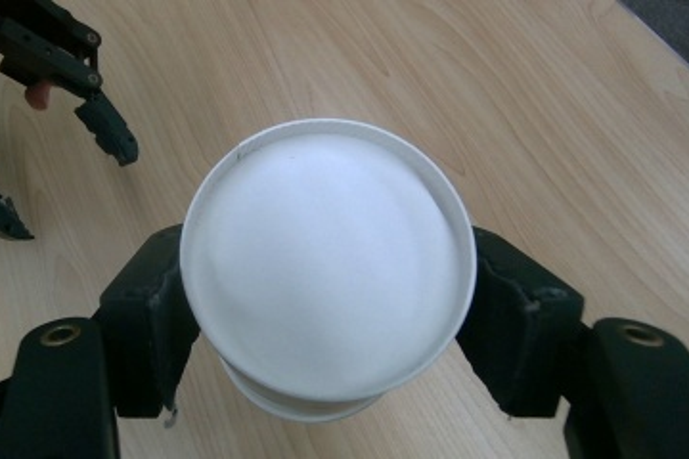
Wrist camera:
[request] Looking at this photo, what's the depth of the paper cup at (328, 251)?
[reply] 3.1 inches or so.
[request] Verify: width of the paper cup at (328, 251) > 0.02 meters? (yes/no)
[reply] yes
